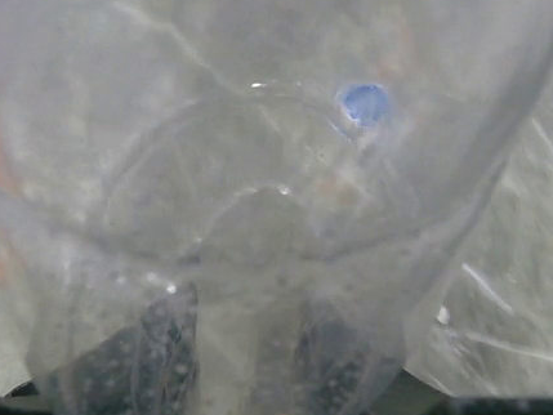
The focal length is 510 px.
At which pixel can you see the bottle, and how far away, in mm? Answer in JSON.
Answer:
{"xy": [236, 187], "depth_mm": 270}

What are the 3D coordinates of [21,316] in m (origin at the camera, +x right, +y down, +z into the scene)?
(-0.125, 0.053, 0.241)

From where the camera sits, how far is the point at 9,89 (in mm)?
303

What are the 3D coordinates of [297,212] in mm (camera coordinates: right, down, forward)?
(11, 3, 262)

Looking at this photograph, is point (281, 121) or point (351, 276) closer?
point (351, 276)

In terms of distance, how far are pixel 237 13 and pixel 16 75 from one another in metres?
0.139

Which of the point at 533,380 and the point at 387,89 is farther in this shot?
the point at 387,89

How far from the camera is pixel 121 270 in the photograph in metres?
0.252

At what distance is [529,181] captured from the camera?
257 mm

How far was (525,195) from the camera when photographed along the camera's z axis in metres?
0.254

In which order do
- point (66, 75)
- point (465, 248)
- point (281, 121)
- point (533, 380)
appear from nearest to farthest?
point (533, 380) → point (465, 248) → point (281, 121) → point (66, 75)

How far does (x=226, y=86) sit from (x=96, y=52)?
0.285ft

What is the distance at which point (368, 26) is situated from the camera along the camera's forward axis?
0.300 metres

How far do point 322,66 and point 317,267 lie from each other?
0.386 feet

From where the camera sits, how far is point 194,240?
0.258 metres

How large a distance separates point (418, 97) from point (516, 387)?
0.515ft

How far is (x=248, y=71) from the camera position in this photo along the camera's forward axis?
29.4 centimetres

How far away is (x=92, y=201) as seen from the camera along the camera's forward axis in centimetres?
27.0
